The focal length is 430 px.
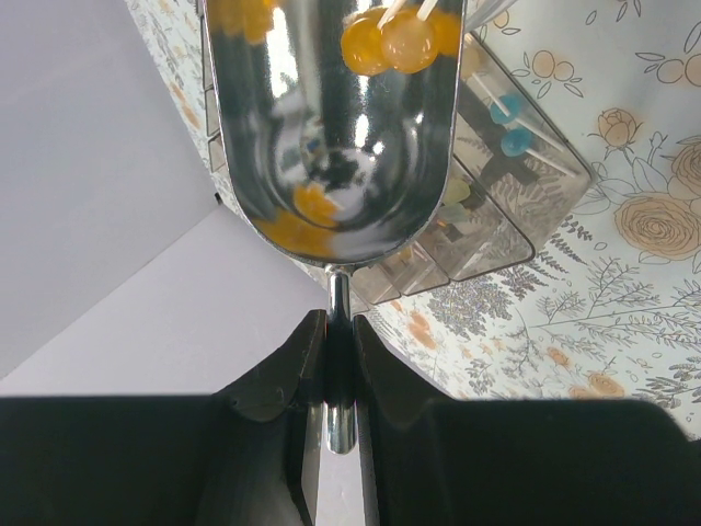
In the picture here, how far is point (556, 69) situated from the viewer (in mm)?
195

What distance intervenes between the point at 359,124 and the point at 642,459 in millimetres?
104

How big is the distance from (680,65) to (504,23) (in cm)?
7.4

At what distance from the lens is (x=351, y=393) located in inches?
4.70

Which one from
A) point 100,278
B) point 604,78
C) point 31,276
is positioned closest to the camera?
point 604,78

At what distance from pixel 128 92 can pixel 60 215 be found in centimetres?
21.1

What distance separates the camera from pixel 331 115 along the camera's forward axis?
0.389 feet

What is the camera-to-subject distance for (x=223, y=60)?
0.107m

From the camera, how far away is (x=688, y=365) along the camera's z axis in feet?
0.849

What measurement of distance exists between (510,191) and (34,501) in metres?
0.273

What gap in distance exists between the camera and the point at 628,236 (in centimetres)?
22.7

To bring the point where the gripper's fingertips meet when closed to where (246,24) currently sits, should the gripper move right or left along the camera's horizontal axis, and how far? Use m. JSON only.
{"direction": "left", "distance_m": 0.022}

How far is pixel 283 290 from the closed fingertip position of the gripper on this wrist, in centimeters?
64.7

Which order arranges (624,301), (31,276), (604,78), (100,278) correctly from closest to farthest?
(604,78), (624,301), (31,276), (100,278)

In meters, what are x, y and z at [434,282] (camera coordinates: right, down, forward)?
(0.064, 0.011, 0.299)

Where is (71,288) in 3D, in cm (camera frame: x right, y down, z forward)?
(-46.4, 3.7, 73.1)

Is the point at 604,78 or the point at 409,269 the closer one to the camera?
the point at 604,78

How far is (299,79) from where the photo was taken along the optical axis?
0.375 ft

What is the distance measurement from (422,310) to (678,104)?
351 mm

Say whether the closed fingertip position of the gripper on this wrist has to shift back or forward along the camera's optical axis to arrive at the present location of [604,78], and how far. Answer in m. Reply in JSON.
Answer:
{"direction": "forward", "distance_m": 0.033}

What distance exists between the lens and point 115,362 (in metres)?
0.741

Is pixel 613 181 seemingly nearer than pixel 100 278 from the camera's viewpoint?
Yes

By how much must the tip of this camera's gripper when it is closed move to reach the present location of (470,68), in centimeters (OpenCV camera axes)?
(6.8, -12.1, 7.2)

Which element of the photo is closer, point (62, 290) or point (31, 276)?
point (31, 276)

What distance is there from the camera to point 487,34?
0.208 metres

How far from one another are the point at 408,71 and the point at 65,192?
2.199 feet

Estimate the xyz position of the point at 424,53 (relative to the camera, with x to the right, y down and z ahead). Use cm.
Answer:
(2.0, -5.1, 10.1)
